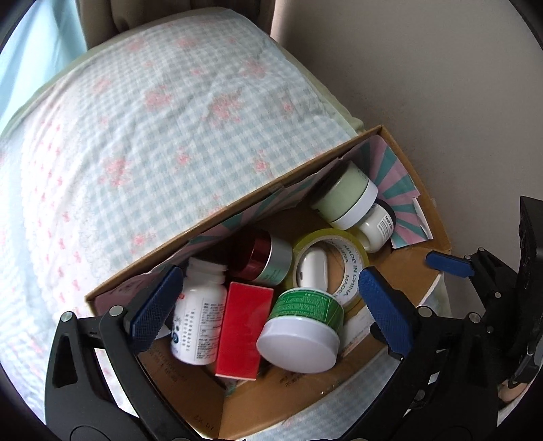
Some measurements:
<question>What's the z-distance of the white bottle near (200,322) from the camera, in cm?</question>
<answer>15.7 cm.</answer>
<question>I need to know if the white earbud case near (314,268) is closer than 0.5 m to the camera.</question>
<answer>yes</answer>
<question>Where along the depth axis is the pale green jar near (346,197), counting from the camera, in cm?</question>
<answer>The depth is 19.1 cm.</answer>
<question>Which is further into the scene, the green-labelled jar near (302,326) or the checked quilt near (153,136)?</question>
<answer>The checked quilt is the farther one.</answer>
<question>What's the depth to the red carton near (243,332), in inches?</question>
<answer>Estimated at 6.6 in.</answer>
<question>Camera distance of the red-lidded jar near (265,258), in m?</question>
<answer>About 0.178 m.</answer>
